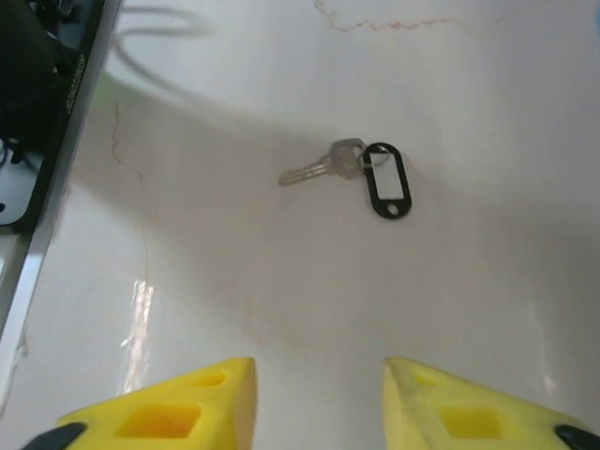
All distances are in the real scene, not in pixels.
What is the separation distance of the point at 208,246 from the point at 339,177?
7.9 centimetres

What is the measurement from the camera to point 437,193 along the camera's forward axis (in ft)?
0.758

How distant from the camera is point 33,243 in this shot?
22.3 cm

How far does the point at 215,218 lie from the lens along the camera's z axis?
0.227 metres

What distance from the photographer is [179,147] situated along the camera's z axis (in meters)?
0.247

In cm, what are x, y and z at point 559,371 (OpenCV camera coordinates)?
(11.7, 6.6, 18.9)

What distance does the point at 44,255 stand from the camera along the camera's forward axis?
0.721ft

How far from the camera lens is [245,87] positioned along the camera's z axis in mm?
267

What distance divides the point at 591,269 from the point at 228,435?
8.32 inches

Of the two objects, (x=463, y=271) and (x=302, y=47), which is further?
(x=302, y=47)

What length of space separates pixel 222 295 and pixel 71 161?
0.391 feet

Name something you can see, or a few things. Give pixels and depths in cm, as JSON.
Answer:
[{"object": "black-tagged key", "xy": [332, 166], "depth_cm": 24.0}]

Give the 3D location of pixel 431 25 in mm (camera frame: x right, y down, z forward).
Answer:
(90, -136, 289)

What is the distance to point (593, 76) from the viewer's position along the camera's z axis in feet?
0.875

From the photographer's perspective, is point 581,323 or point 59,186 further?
point 59,186

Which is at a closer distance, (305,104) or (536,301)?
(536,301)

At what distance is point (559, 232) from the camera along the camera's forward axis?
0.719 ft

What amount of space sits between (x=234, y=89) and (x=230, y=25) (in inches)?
2.28
